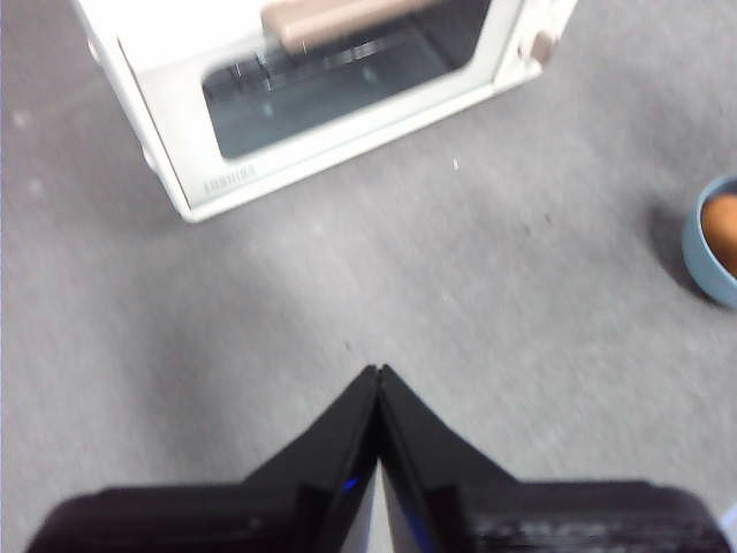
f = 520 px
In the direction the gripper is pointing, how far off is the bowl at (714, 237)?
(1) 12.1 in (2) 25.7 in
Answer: 1
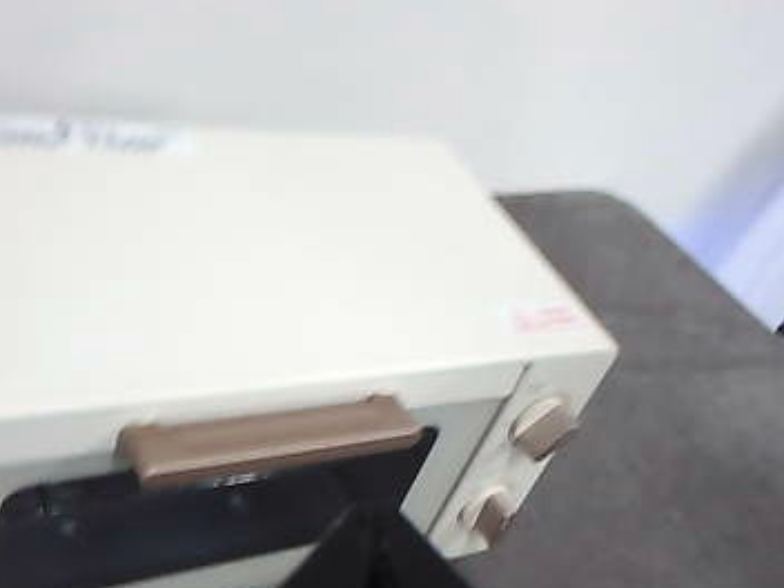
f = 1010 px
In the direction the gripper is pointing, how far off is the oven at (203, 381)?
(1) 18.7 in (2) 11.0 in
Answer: 2
